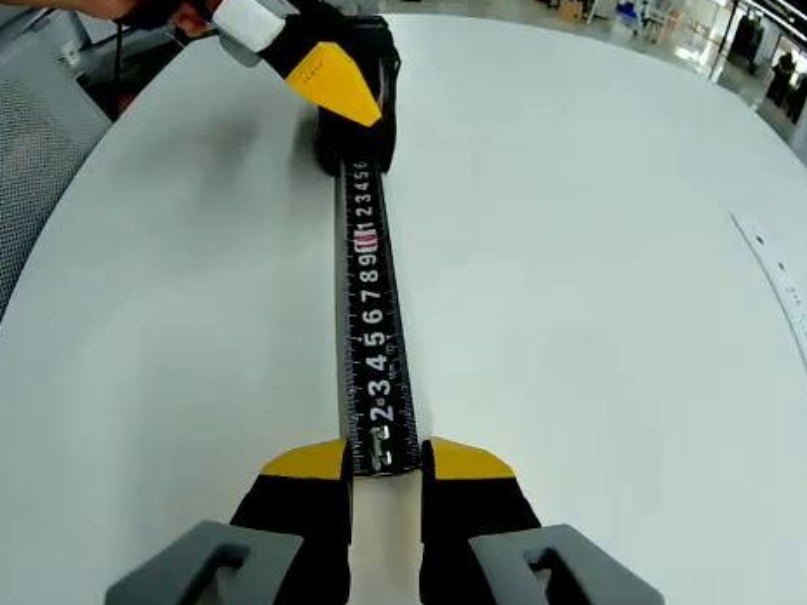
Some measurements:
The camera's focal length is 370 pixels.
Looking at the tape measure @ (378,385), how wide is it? roughly 2.4 centimetres
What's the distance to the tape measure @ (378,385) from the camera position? 12.5 centimetres, roughly.
